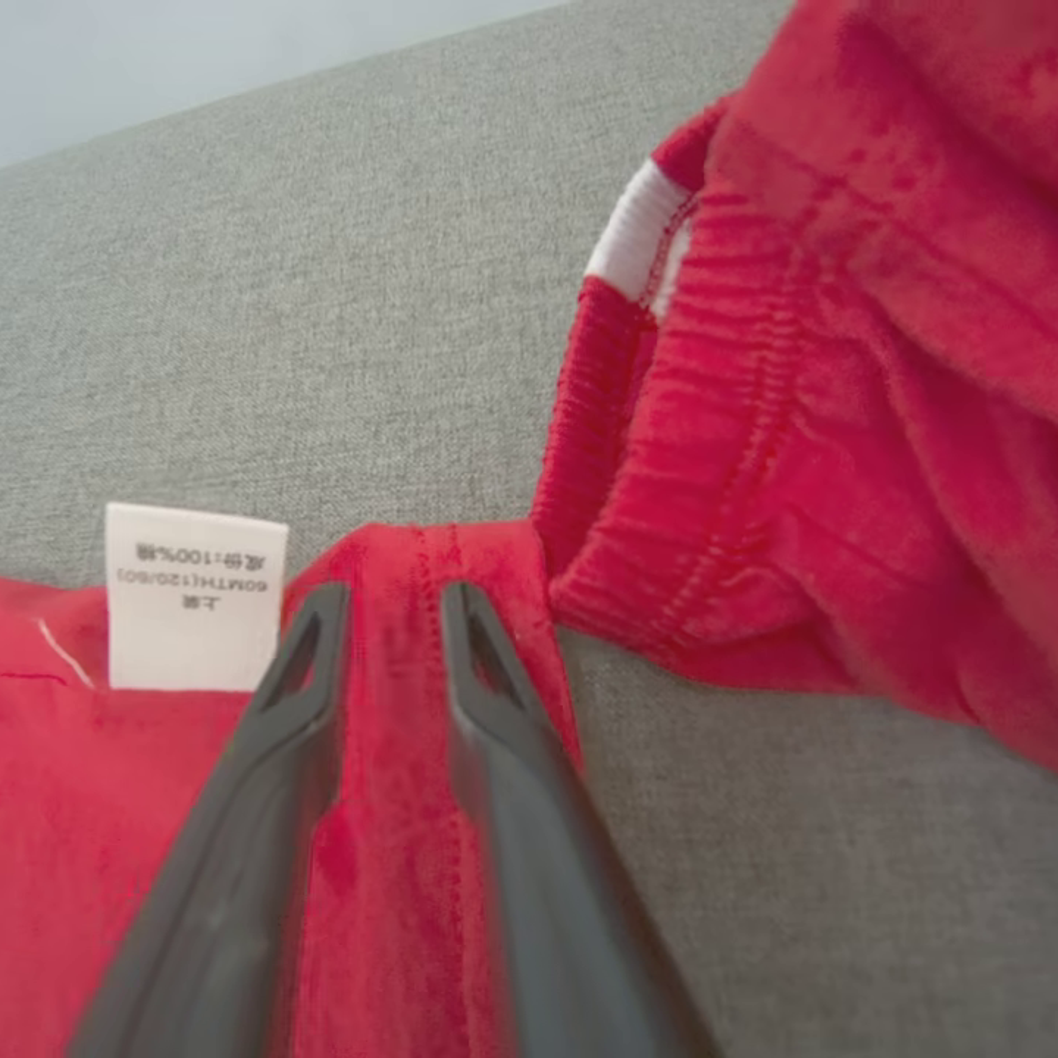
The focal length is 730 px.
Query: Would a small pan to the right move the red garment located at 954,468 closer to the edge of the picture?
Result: no
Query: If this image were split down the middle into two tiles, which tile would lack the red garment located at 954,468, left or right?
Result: left
